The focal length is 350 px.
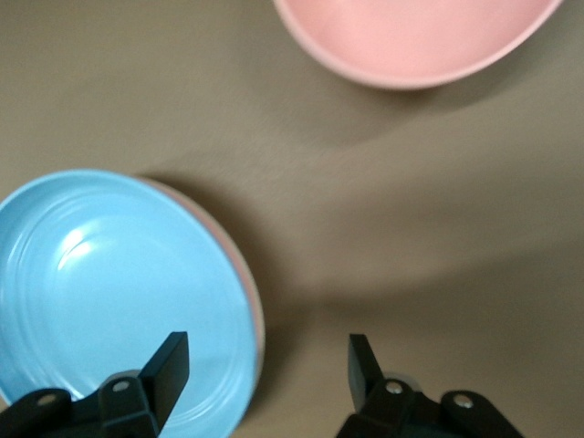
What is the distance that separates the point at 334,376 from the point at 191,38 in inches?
9.61

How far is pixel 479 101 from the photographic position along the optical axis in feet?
0.67

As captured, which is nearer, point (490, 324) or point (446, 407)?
point (446, 407)

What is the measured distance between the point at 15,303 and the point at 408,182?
27.8cm

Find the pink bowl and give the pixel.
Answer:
(416, 36)

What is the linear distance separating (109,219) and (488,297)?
0.810 feet

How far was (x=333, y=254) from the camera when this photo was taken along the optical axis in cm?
22.9

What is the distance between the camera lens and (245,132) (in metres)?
0.23

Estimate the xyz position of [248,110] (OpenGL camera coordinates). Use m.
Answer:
(-0.029, 0.071, -0.228)

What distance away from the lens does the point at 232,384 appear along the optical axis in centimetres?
21.4

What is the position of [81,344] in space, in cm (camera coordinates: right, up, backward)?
(-15.2, -8.9, -25.1)

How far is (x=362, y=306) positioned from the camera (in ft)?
0.75

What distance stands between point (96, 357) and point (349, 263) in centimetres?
19.2

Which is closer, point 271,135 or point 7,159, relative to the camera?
point 271,135

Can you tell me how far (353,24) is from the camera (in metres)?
0.20

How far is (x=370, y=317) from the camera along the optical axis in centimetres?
22.9

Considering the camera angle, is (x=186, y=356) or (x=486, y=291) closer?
(x=186, y=356)

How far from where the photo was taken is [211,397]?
22.2cm
